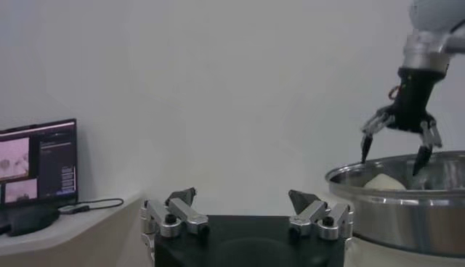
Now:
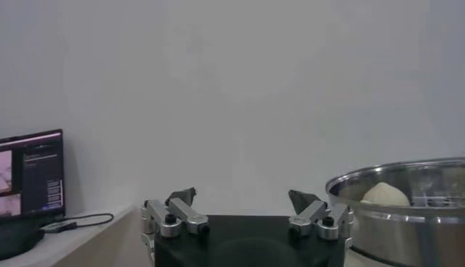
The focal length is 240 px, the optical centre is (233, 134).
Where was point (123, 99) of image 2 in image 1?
[134, 91]
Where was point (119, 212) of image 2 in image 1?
[129, 197]
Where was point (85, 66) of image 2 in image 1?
[98, 58]
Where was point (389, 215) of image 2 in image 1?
[384, 198]
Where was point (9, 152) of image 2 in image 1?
[27, 139]
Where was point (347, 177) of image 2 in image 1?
[348, 168]
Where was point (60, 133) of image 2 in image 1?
[74, 122]
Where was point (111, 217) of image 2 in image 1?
[121, 201]
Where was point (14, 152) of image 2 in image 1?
[31, 139]
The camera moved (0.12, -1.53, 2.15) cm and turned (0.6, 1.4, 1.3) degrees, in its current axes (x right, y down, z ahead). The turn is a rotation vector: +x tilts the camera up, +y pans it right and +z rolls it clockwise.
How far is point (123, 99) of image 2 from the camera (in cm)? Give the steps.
Match in image 1: (134, 91)
Lens distortion: small
With the camera's turn undone = (134, 91) rotated by (-0.6, -1.4, -1.3) degrees = (126, 95)
Parallax in y = 95 - 99 = -4 px, too small to triangulate
Depth ≈ 71.0 cm
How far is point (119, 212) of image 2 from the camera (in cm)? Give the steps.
Match in image 1: (129, 197)
Lens distortion: small
With the camera's turn undone = (129, 197) rotated by (-0.6, -1.4, -1.3) degrees = (123, 203)
Parallax in y = 203 - 212 = -9 px, too small to triangulate
Depth ≈ 62.7 cm
